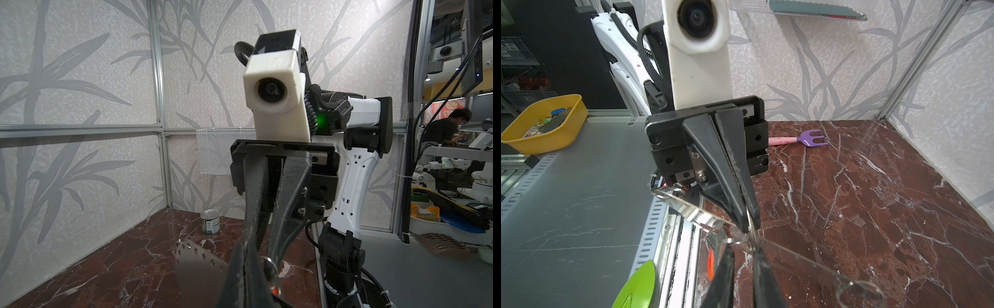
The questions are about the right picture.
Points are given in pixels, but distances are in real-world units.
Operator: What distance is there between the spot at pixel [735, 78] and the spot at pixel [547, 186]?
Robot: 24.9 inches
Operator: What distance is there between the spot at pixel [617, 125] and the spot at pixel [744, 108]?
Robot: 26.6 inches
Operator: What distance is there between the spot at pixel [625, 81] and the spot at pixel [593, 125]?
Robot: 18.5 inches
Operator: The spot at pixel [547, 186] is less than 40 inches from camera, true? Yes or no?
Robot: yes
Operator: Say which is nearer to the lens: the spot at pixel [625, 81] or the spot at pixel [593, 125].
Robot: the spot at pixel [625, 81]
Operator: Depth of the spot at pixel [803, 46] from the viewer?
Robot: 22.4 inches
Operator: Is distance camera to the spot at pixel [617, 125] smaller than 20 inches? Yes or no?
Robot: no
